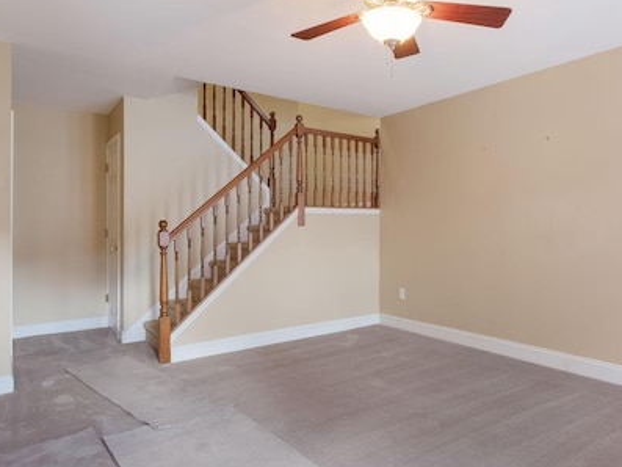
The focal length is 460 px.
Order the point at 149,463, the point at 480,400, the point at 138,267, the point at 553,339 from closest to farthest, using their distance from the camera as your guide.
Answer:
1. the point at 149,463
2. the point at 480,400
3. the point at 553,339
4. the point at 138,267

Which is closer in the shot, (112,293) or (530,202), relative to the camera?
(530,202)

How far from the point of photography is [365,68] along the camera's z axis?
403 cm

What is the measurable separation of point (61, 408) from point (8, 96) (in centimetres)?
235

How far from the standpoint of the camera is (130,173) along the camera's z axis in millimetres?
5465

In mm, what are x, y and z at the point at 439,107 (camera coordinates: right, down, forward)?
(1457, -1426, 5042)

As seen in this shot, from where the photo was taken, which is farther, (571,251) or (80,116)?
(80,116)

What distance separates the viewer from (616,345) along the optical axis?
11.0ft

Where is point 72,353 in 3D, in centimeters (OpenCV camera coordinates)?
(-230, 118, 504)

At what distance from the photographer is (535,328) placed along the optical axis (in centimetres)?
400

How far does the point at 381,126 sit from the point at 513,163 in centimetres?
216

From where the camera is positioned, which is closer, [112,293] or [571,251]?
[571,251]

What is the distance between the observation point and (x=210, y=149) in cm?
590

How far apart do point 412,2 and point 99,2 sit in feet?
6.48

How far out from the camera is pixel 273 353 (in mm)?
4735

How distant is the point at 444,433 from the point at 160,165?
4289 millimetres

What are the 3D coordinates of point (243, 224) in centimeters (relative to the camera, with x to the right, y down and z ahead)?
(-80, -11, 596)

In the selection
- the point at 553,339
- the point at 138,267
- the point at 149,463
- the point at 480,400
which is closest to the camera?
the point at 149,463

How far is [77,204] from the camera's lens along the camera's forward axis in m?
6.14

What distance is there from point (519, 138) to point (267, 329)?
325 cm

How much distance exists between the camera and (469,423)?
9.34 feet

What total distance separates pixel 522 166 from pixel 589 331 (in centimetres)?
158

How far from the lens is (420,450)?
2.56 meters
